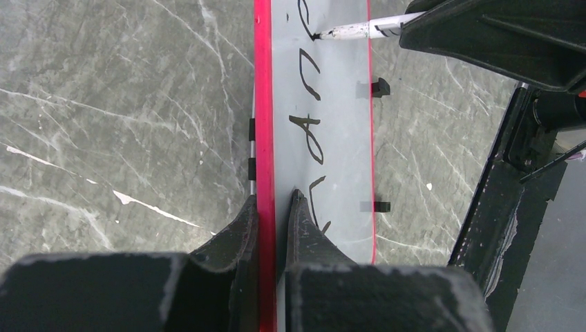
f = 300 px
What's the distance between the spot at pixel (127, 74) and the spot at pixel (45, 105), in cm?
8.8

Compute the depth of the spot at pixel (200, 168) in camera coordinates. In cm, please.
34.6

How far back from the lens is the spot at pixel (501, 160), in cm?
43.8

